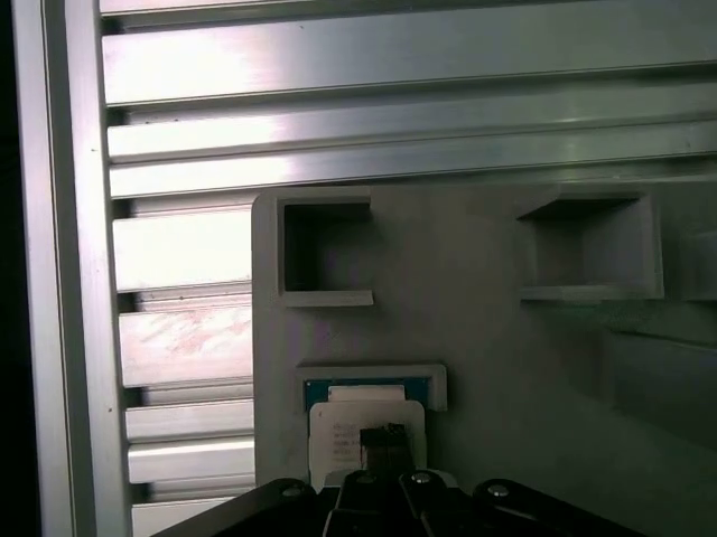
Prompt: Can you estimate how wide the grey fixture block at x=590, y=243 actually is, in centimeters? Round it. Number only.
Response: 5

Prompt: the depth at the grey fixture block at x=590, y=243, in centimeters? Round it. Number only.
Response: 17

